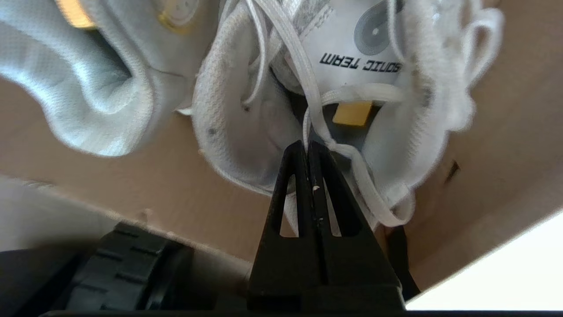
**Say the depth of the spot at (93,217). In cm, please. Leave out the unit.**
36.4

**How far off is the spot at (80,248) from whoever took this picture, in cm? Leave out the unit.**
39.4

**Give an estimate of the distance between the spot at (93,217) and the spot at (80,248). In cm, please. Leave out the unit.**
7.0

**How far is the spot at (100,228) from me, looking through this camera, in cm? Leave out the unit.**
36.9

